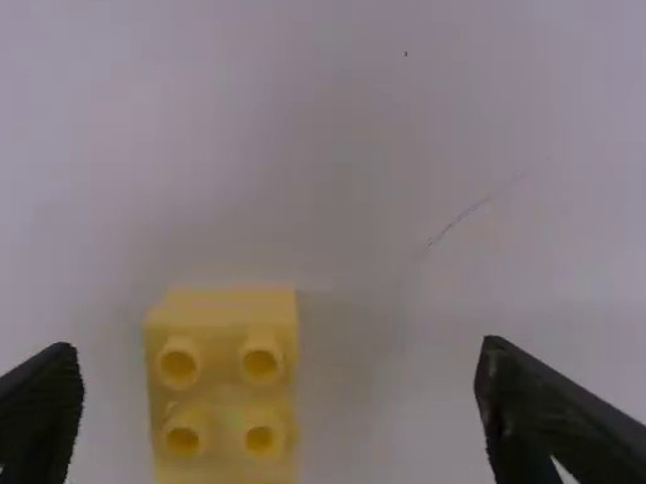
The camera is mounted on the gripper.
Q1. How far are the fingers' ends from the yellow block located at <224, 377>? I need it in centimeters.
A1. 1.0 cm

